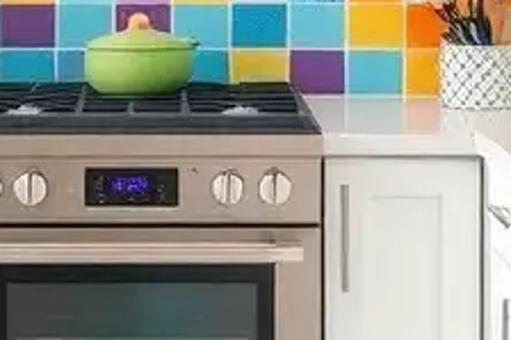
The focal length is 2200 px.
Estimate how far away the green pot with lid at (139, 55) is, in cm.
410.9
